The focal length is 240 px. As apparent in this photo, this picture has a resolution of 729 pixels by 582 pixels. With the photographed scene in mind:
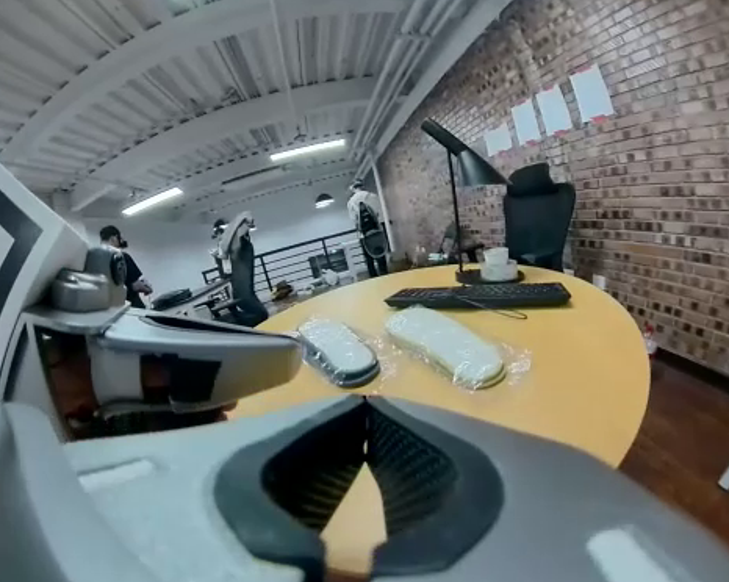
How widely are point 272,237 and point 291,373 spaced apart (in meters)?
5.269

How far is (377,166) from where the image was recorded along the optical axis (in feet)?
16.097

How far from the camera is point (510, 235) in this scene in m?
1.363

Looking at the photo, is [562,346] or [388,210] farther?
[388,210]

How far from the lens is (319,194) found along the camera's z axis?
15.750 feet

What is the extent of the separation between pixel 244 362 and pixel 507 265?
701 mm

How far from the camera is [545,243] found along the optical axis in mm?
1113

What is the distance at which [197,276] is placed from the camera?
4594 millimetres

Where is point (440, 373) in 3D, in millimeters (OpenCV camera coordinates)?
(118, 129, 349)

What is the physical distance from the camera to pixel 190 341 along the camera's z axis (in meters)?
0.093

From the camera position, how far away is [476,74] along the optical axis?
4.879 ft

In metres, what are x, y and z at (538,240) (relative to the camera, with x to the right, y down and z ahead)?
(1.009, -0.285, 1.156)

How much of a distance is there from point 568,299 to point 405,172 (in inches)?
154.26

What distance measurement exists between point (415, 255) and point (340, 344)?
4.149 metres

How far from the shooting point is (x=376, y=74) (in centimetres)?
254.2

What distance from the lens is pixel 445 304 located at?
55.6cm

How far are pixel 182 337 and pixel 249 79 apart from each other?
3.395 meters

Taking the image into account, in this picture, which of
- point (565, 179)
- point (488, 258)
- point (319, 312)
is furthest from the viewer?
point (565, 179)

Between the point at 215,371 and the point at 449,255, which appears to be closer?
the point at 215,371

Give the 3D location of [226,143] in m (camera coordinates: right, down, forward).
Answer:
(-2.374, -2.494, 3.247)

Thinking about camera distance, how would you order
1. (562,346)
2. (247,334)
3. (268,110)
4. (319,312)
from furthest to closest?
(268,110) → (319,312) → (562,346) → (247,334)

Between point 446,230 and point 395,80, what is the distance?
1973 millimetres
